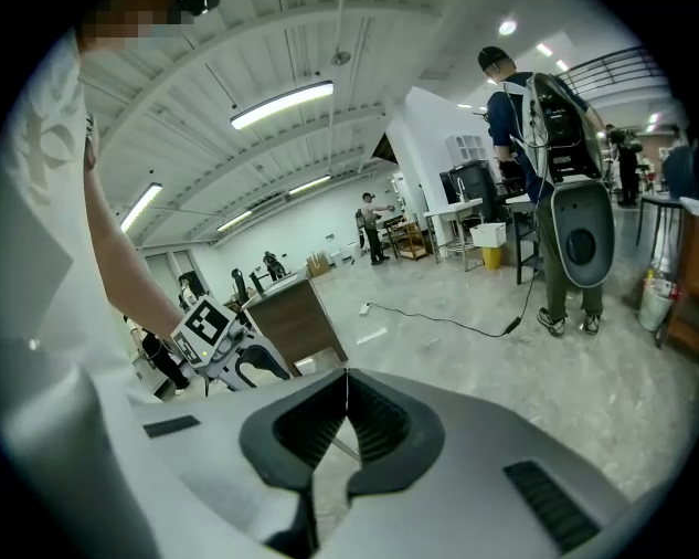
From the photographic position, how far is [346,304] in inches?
90.26

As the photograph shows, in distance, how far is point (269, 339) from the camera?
1.064m

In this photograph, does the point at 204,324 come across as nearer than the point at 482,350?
Yes

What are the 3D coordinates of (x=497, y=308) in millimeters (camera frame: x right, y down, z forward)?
(1169, 220, 1052)

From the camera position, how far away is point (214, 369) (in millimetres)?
186

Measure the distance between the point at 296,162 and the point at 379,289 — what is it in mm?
3301

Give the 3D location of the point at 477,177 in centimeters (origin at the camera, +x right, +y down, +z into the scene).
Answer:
(178.7, -145.0, 180.5)

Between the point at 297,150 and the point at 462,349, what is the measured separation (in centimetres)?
394.3

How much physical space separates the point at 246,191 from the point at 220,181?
967 mm

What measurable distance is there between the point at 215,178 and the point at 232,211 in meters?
1.603

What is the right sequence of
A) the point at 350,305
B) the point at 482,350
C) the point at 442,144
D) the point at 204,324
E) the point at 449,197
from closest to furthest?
the point at 204,324 < the point at 482,350 < the point at 350,305 < the point at 449,197 < the point at 442,144

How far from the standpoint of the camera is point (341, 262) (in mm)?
4581

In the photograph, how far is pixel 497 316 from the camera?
98.8 centimetres

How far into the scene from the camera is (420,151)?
6.626 feet

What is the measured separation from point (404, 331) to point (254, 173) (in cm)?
385.7

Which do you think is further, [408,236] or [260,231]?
[260,231]

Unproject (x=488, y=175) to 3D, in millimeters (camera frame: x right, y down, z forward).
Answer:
(1971, -1507, 1756)

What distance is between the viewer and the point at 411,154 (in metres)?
2.150

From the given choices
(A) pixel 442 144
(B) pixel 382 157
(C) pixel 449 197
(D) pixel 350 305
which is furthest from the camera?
(B) pixel 382 157

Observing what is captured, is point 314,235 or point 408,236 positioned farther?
point 314,235

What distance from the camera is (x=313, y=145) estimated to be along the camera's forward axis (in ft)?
9.196

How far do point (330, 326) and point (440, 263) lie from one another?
1.969 metres

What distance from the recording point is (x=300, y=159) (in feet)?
10.390
